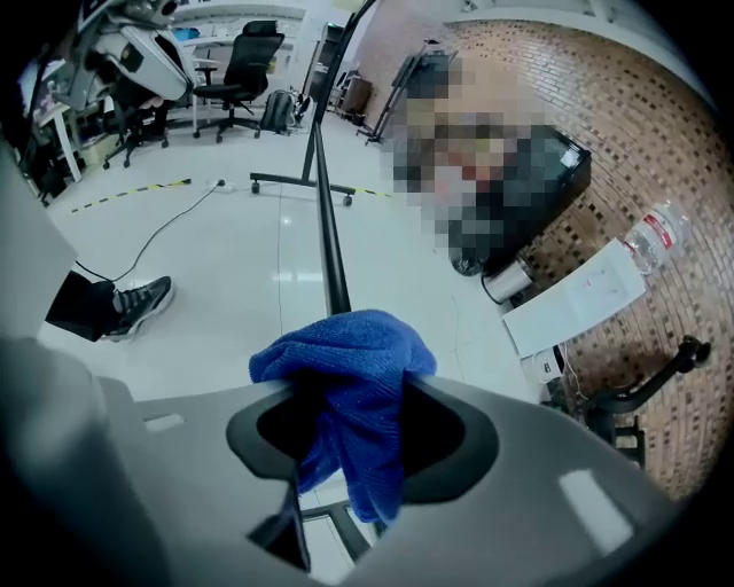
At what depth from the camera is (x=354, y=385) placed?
0.247ft

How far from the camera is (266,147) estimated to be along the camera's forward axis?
1060mm

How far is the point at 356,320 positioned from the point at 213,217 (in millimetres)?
831

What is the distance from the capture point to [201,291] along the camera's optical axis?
1.390 ft

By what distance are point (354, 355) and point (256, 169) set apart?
125.1 cm

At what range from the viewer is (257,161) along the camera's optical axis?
90.7 cm

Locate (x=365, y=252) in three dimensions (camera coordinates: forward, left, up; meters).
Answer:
(0.752, -0.028, 0.158)

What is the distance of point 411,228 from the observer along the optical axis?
101.7 centimetres

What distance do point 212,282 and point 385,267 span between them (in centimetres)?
65.1

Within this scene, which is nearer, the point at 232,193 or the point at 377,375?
the point at 377,375

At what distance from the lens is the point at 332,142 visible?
1.560 m

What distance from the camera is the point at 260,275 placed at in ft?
1.729

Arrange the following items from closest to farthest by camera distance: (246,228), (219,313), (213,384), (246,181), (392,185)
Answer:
(213,384) → (219,313) → (246,228) → (246,181) → (392,185)

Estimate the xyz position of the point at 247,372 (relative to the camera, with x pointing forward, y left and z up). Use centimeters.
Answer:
(37.6, 28.6, -21.4)

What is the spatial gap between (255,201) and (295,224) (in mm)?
250

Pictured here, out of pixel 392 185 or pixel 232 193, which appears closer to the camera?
pixel 232 193

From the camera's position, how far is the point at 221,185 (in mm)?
625

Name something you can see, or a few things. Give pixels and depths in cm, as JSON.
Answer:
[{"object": "blue cloth", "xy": [344, 366], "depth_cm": 7.6}]
